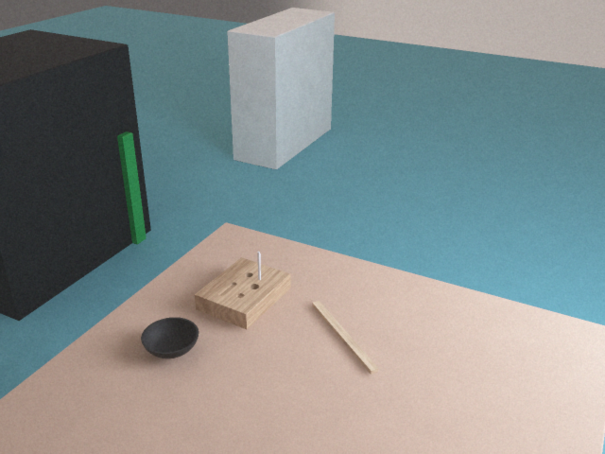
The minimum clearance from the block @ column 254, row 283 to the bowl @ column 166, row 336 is 2.1 inches.
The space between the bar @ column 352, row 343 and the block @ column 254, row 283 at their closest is 2.2 inches.
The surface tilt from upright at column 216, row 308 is 1°.
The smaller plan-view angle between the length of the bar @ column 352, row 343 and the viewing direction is 27°.
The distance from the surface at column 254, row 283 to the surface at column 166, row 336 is 6.6 inches.
